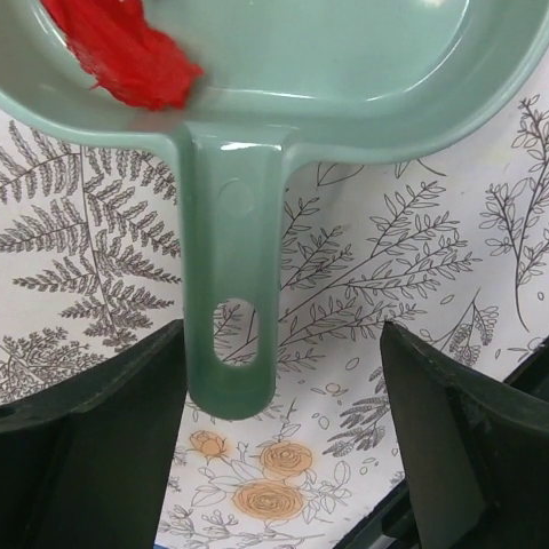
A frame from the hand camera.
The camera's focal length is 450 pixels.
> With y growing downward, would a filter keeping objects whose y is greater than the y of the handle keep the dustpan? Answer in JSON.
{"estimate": "no"}
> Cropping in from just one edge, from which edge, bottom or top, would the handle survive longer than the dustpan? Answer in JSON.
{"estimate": "top"}
